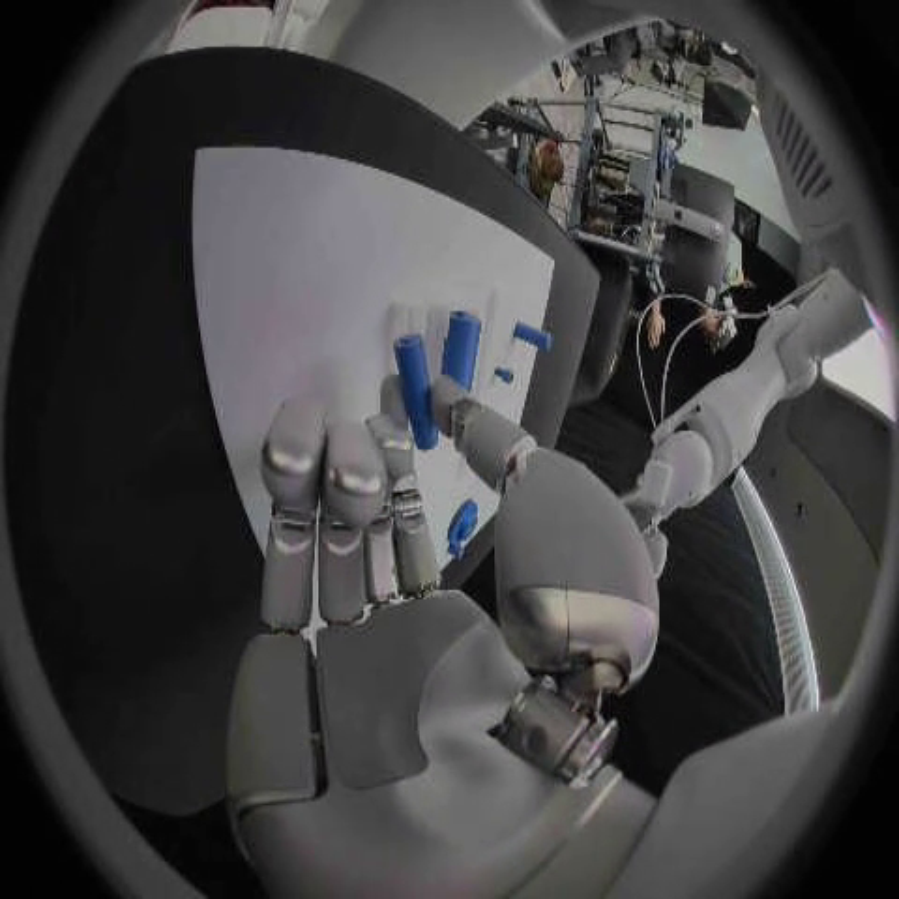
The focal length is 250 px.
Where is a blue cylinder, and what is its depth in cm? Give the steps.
Position in the image: (459, 347)
Endpoints: (443, 347), (477, 352)
Size in the image = √((477 − 443)² + (352 − 347)²) = 34 px
Real size ≈ 2.4 cm
Distance from the camera = focal length × real size / size in the image = 250 × 2.4 / 34 = 17.6 cm
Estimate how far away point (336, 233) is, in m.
0.103
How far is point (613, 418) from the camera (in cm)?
242.2
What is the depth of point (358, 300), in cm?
12.8
